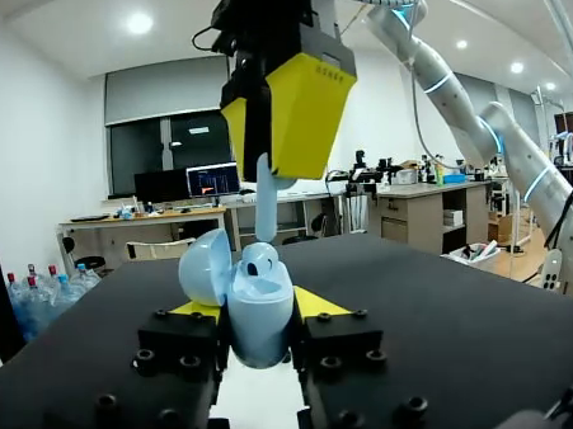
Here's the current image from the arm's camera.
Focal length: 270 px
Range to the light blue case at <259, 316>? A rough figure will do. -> 8cm.
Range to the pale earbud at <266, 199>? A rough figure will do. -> 9cm.
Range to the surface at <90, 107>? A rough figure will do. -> 245cm.
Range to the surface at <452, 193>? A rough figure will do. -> 204cm.
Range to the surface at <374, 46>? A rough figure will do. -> 279cm.
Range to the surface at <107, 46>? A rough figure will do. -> 183cm.
